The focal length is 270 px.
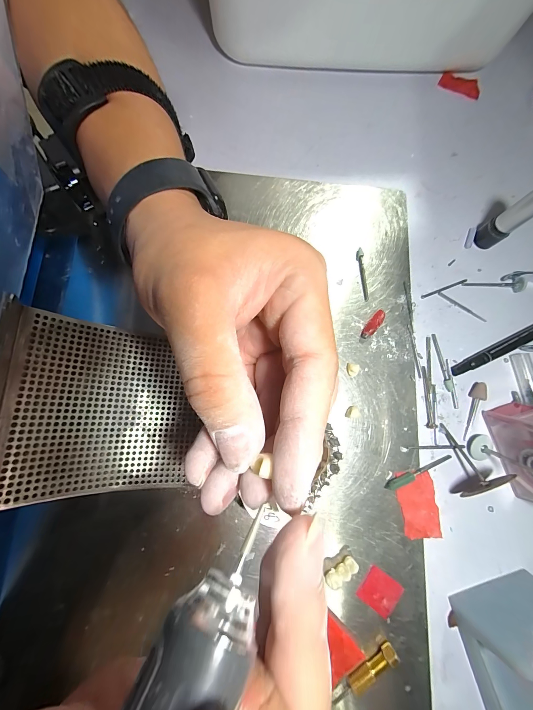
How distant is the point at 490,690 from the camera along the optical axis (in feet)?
0.549

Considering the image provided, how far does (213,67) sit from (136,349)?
29.9cm

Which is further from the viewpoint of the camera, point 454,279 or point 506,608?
point 454,279

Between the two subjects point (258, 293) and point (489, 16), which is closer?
point (258, 293)

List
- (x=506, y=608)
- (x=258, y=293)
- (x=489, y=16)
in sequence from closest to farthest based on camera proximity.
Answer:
(x=258, y=293) < (x=506, y=608) < (x=489, y=16)

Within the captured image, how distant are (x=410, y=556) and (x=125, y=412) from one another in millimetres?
212

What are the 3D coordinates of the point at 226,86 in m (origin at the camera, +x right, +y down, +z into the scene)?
(-0.040, -0.270, 0.272)

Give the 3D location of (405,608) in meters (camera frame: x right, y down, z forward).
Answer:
(0.091, 0.167, 0.178)

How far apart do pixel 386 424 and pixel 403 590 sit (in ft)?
0.348

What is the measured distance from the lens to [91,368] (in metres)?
0.161

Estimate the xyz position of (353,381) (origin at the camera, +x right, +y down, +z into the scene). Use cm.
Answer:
(6.5, 2.0, 20.2)

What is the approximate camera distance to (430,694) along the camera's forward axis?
16.9cm

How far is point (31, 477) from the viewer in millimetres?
137

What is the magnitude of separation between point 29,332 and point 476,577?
317 millimetres

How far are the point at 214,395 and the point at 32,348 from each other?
0.120 meters

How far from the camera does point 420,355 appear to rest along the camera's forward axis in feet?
0.694

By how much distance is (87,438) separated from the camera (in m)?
0.156

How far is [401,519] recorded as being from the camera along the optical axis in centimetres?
18.7

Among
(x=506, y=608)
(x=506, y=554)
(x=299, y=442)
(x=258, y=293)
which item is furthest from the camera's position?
(x=506, y=554)

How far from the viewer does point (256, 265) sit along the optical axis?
0.337 feet

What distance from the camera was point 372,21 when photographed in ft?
0.730

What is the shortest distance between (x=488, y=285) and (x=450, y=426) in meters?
0.125

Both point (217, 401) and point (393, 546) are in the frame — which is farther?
point (393, 546)
